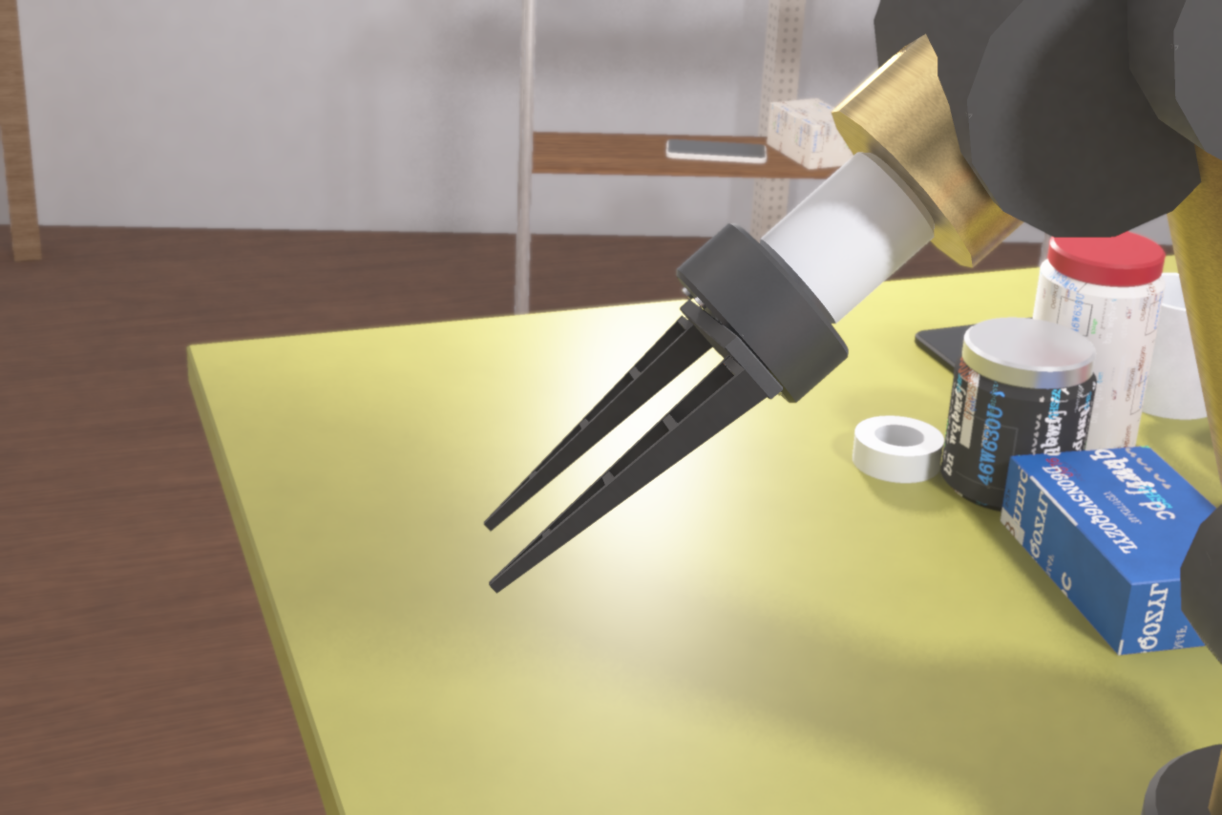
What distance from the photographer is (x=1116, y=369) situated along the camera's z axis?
113.8 centimetres

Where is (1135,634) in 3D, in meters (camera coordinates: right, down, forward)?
(0.277, 0.120, 0.969)

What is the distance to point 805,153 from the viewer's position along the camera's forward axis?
8.832ft

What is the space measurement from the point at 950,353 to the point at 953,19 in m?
0.698

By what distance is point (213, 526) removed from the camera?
289.6cm

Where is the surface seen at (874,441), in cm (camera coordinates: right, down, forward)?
(16.5, 2.1, 114.8)

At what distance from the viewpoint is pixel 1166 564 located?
3.192 ft

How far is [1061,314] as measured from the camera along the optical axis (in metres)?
1.135

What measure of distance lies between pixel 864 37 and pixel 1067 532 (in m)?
3.128

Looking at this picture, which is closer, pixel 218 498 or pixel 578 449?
pixel 578 449

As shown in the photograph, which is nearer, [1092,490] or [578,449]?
[578,449]

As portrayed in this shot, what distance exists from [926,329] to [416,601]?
1.679 ft

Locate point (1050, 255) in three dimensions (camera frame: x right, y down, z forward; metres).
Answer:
(0.274, -0.095, 1.143)

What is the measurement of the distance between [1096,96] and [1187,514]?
47.4 cm

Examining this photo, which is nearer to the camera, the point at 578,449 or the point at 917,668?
the point at 578,449

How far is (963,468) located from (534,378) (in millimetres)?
308

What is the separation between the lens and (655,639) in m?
0.967

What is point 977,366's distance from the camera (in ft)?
3.569

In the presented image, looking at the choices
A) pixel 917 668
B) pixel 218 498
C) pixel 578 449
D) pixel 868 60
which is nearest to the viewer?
pixel 578 449

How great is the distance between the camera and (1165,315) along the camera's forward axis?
3.993 ft

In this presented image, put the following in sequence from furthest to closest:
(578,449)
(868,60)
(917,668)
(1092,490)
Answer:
(868,60), (1092,490), (917,668), (578,449)

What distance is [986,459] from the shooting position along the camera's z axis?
1097mm

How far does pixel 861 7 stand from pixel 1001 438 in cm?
303.8
